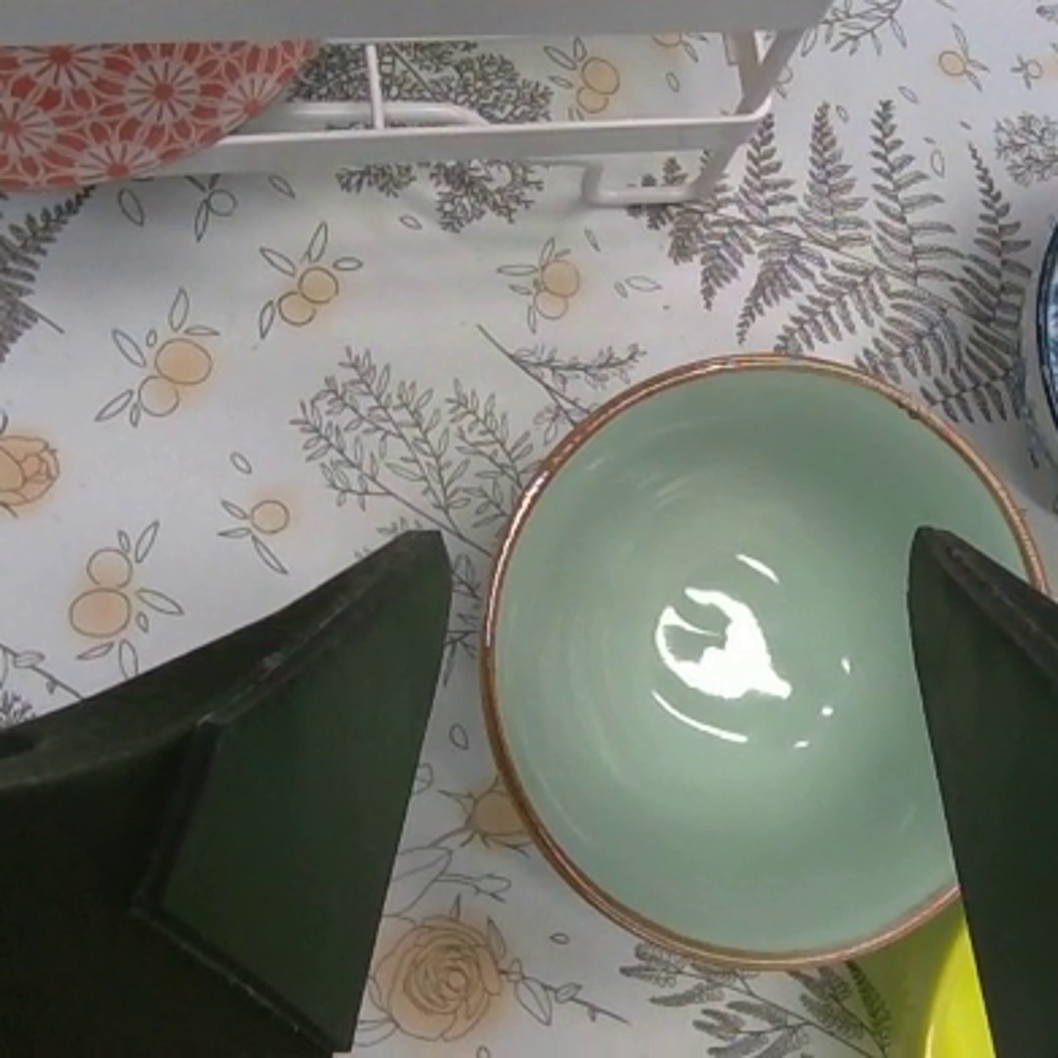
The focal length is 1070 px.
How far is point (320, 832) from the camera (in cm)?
9.9
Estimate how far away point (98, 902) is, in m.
0.063
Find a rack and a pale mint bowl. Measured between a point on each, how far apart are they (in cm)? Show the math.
Rack: at (767, 17), depth ≈ 19.2 cm
Pale mint bowl: at (704, 718), depth ≈ 25.2 cm
Gap in the image plane ≈ 14.4 cm
Depth gap = 25.2 − 19.2 = 6.0 cm
Straight-line distance = √(gap in the image plane² + depth gap²) = √(14.4² + 6.0²) = 15.6 cm
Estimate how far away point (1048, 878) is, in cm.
9.3
